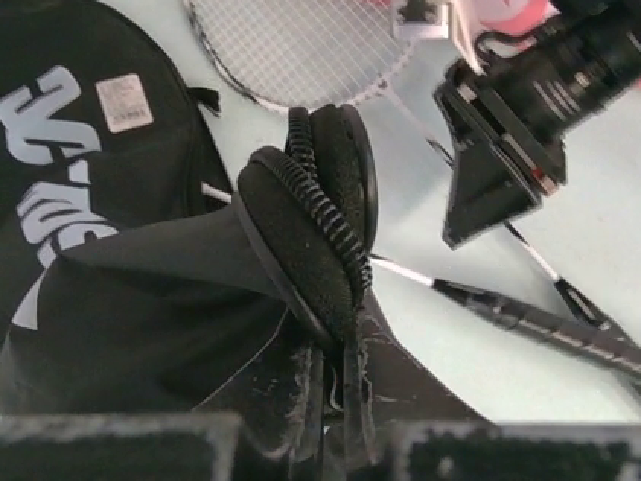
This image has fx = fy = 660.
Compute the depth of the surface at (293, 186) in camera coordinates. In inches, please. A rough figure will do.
5 in

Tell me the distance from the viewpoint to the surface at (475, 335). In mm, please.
527 mm

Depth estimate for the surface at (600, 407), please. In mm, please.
509 mm

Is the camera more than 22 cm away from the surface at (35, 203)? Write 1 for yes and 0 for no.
1

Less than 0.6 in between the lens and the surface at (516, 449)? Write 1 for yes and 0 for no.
0

